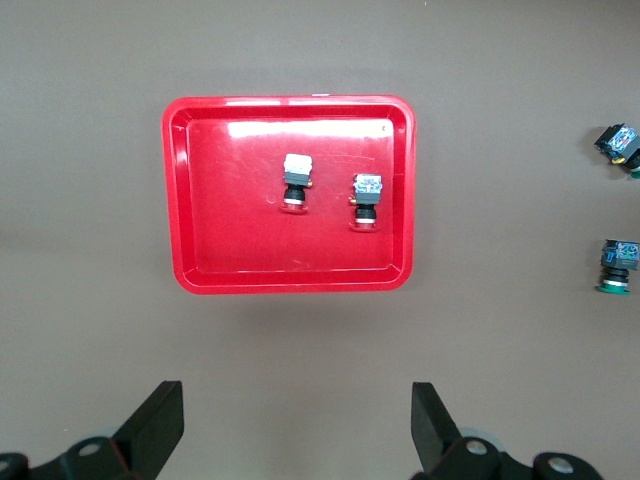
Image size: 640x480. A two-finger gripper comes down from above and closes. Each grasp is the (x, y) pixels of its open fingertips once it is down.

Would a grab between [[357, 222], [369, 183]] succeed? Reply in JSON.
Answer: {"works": false, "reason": "too_narrow"}

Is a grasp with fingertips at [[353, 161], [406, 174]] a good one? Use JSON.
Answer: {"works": false, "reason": "slips"}

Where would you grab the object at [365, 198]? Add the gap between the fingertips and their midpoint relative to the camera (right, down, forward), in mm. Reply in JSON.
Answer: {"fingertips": [[342, 202], [383, 203]], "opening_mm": 58, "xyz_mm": [57, -58, 548]}

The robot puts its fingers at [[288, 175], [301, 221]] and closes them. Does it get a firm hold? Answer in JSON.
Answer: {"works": false, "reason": "finger_hits_object"}

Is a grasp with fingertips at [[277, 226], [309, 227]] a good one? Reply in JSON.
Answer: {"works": false, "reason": "misses"}

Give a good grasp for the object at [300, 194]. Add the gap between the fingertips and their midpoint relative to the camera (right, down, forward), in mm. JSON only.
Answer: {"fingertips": [[278, 182], [318, 186]], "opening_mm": 56, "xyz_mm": [-35, -84, 541]}

